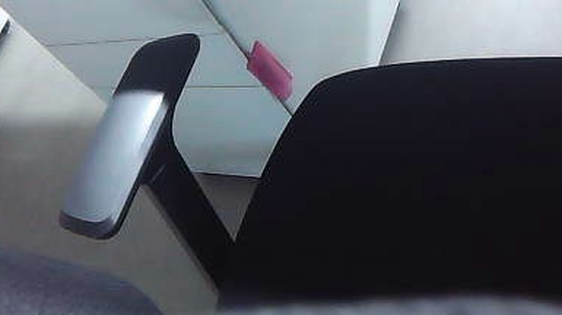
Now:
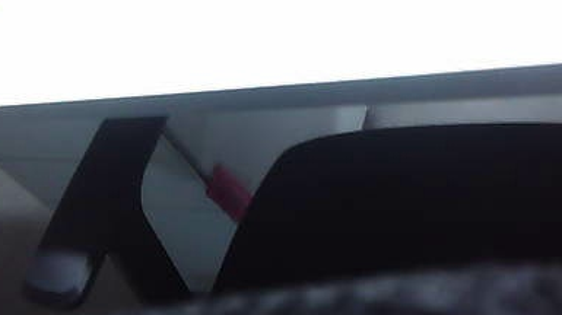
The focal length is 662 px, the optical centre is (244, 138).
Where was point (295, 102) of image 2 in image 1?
out of view
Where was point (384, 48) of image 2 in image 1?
out of view
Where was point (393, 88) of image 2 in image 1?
out of view
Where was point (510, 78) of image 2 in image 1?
out of view
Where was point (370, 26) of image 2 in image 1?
out of view
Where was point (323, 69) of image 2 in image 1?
out of view
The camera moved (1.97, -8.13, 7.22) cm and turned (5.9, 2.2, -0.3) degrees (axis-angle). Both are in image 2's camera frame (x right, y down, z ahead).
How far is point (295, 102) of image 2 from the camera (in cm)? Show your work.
Same point in image 1: out of view, so can't triangulate
Depth by eye ≈ 42.6 cm
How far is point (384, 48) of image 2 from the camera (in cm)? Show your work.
Same point in image 1: out of view, so can't triangulate
Depth by eye ≈ 39.5 cm
